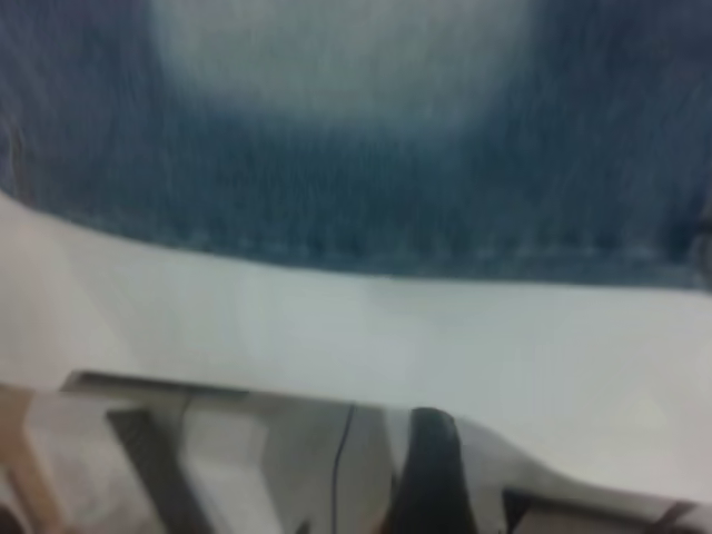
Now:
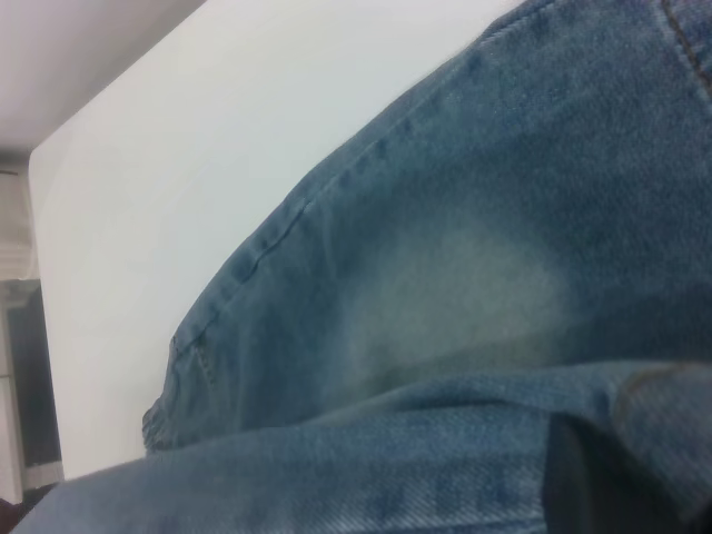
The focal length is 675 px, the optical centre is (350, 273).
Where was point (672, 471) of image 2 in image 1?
on the gripper
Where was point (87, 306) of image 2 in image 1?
out of view
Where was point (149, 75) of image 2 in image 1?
out of view
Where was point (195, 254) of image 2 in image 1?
out of view
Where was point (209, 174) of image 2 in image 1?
out of view
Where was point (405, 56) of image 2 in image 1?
out of view
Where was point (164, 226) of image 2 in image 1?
out of view
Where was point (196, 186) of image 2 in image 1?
out of view
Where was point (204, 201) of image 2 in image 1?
out of view
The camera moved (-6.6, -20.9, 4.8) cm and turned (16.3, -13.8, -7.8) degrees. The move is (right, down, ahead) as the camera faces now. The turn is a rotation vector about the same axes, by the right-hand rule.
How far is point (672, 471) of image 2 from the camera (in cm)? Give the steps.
In image 1: it moves with the camera, so can't triangulate
Estimated depth ≈ 11.1 cm
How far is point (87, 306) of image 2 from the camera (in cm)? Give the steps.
In image 1: out of view, so can't triangulate
Estimated depth ≈ 67.0 cm
